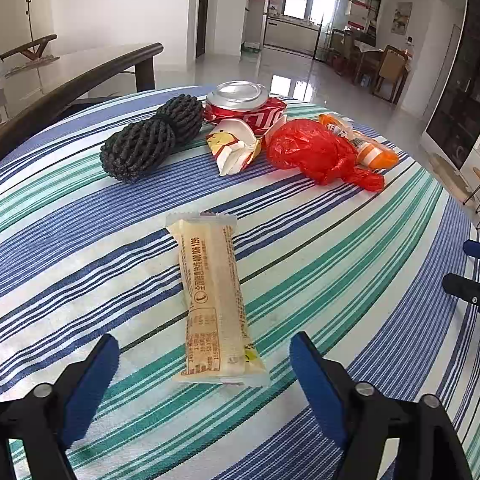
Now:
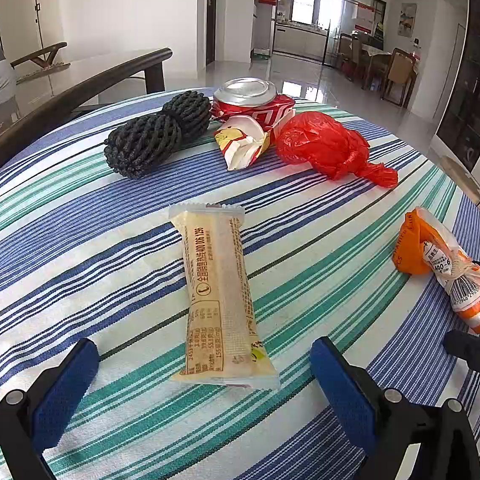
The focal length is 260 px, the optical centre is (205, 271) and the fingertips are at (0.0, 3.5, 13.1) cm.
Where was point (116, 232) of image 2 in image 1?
[114, 238]
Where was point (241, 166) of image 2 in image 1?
[233, 171]
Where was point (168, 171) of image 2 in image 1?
[162, 175]
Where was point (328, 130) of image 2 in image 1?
[318, 138]
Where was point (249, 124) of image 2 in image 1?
[241, 128]
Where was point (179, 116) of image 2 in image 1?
[173, 120]
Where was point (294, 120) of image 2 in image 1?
[285, 128]
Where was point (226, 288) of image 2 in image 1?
[221, 295]
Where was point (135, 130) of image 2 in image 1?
[131, 137]
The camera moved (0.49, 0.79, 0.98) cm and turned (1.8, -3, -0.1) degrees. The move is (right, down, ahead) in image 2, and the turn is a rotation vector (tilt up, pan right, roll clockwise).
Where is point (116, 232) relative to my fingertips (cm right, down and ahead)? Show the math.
In image 1: (114, 238)
Lens distortion: small
Without the rotation = (114, 238) rotated by (-1.8, 3, 0.1) degrees = (129, 247)
Disparity in y = 247 − 232 = 15 px
Pixels from centre = 247 − 271 = -24 px
Depth = (focal length × move down − pixels from centre × move ahead) ÷ disparity = (260 × 0.79 − (-24) × 0.98) ÷ 15 = (205.4 − (-23.52)) ÷ 15 = 228.92 ÷ 15 = 15.3 cm
Right of the camera ≈ -5.4 cm
Down from the camera ≈ -2.4 cm
From the fingertips = (right, down, depth) − fingertips = (-5.4, -2.4, 15.3) − (0.0, 3.5, 13.1) = (-5.4, -5.9, 2.2) cm
If I closed now, would that point be between the fingertips? no
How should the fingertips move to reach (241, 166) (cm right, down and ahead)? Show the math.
In image 1: (233, 171)
Lens distortion: too large to triangulate
Depth by eye ≈ 19.0 cm
Right of the camera ≈ 2.8 cm
Down from the camera ≈ -8.3 cm
From the fingertips = (right, down, depth) − fingertips = (2.8, -8.3, 19.0) − (0.0, 3.5, 13.1) = (2.8, -11.8, 5.9) cm
If I closed now, would that point be between the fingertips? no
